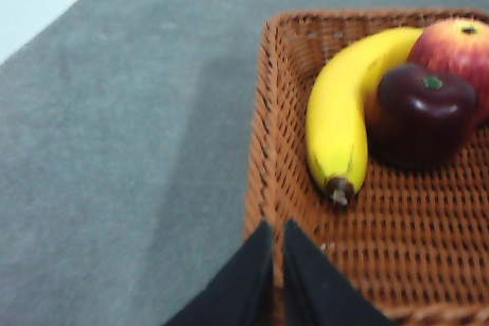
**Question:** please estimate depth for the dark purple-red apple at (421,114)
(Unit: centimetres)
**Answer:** From where the picture was taken, the dark purple-red apple at (421,114) is about 26.6 centimetres away.

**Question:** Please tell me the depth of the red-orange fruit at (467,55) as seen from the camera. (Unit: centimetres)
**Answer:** The red-orange fruit at (467,55) lies at roughly 30.3 centimetres from the camera.

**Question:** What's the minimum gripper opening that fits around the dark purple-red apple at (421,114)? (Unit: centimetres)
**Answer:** To fit around the dark purple-red apple at (421,114), the fingers should spread 5.4 centimetres.

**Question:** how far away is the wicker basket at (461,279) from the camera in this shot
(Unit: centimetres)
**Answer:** The camera sees the wicker basket at (461,279) at a depth of 23.7 centimetres.

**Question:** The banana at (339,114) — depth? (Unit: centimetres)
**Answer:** The banana at (339,114) has a depth from the camera of 28.6 centimetres.

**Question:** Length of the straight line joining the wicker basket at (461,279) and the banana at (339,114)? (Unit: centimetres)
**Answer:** A straight line from the wicker basket at (461,279) to the banana at (339,114) would be 10.9 centimetres long.

